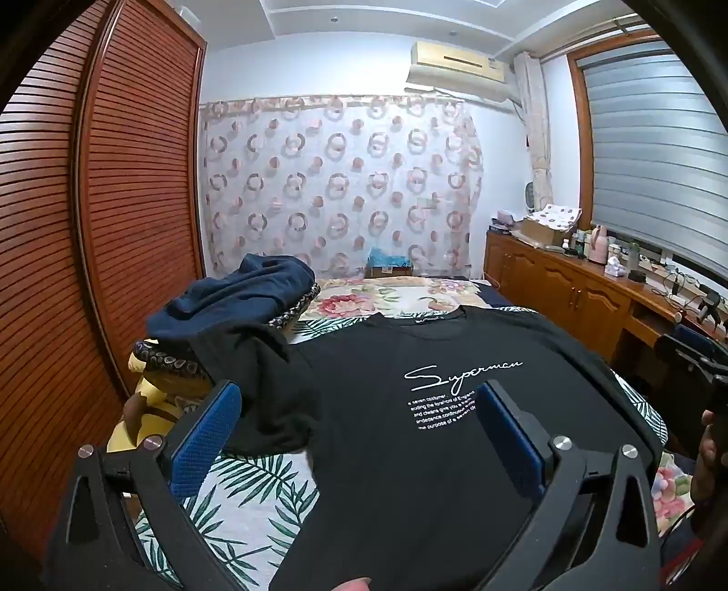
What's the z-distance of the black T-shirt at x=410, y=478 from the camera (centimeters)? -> Roughly 21.3 cm.
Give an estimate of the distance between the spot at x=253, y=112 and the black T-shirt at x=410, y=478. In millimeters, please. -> That's roughly 2323 mm.
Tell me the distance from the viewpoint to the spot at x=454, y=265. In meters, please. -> The depth is 2.230 m.
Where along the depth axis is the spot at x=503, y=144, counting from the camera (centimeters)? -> Looks like 187.8 cm.
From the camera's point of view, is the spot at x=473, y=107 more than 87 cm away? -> Yep
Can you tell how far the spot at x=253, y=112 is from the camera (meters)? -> About 1.648 m from the camera.
